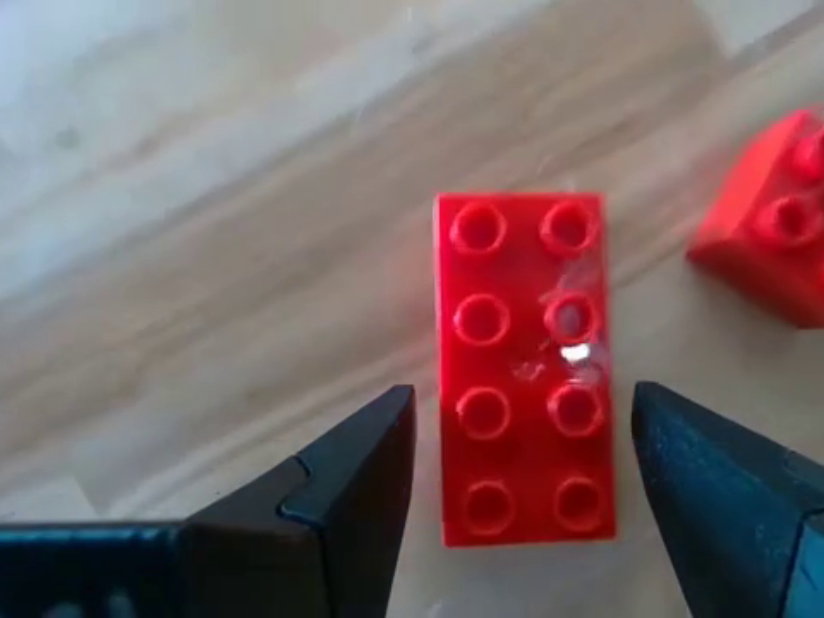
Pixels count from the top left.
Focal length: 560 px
* **camera range to the smaller red brick located at [811, 224]:** 0.11 m
* **the long red brick located at [524, 366] actual length:** 0.06 m
* **the long red brick located at [524, 366] width estimate:** 0.03 m
